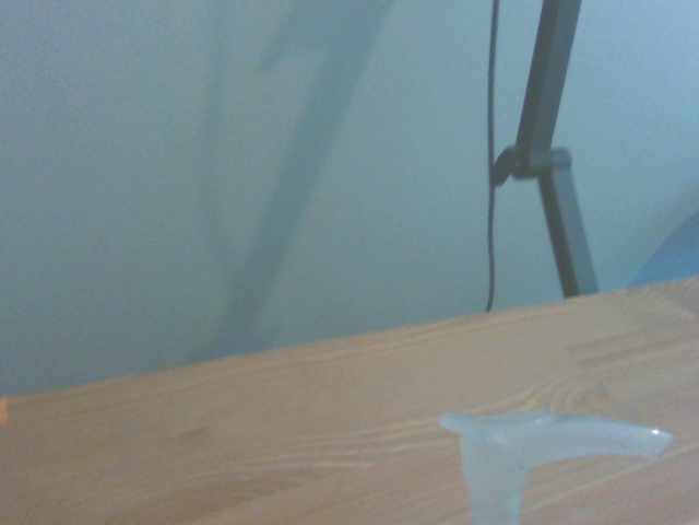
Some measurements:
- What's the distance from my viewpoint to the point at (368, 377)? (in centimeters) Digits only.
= 39.1
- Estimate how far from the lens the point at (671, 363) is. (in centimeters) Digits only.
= 47.1
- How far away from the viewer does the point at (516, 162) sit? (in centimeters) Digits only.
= 57.3
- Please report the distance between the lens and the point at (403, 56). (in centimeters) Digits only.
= 63.9
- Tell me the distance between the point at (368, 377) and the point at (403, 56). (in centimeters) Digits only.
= 36.9
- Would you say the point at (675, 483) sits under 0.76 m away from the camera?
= Yes.
